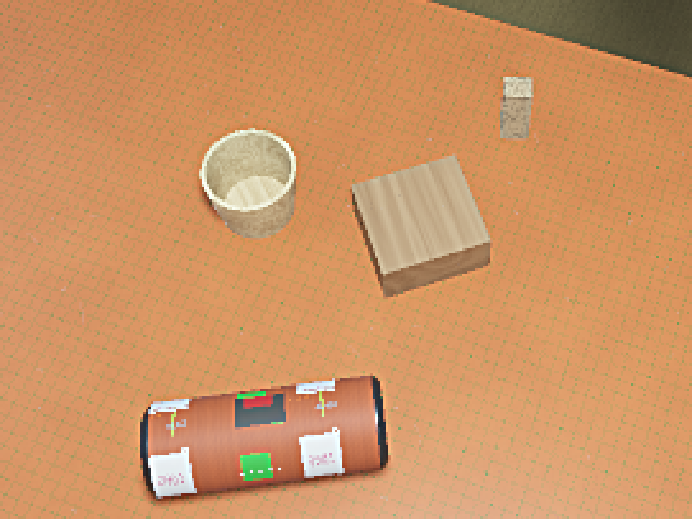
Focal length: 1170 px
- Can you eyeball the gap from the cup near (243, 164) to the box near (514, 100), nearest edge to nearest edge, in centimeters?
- 14.1 cm
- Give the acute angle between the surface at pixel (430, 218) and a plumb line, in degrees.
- 90 deg
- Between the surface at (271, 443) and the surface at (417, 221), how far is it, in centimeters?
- 16.7 cm
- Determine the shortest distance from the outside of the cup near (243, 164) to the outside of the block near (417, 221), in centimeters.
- 3.5 cm
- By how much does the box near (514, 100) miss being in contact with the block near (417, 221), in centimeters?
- 4.7 cm
